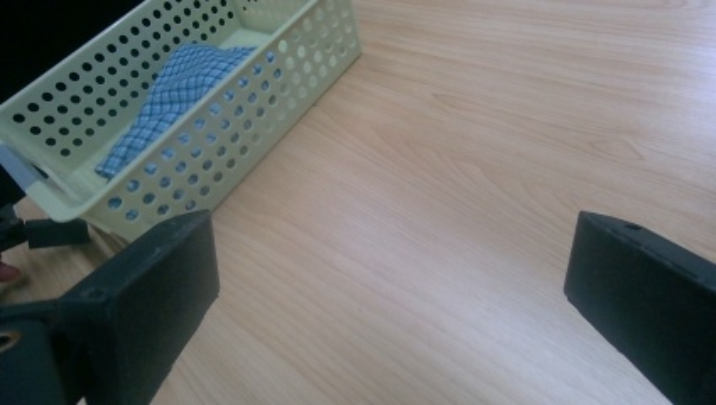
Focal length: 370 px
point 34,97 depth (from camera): 13.1 inches
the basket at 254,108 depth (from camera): 11.3 inches
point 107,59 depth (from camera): 14.3 inches
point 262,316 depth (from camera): 9.4 inches
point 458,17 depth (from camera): 14.4 inches
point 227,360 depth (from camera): 9.0 inches
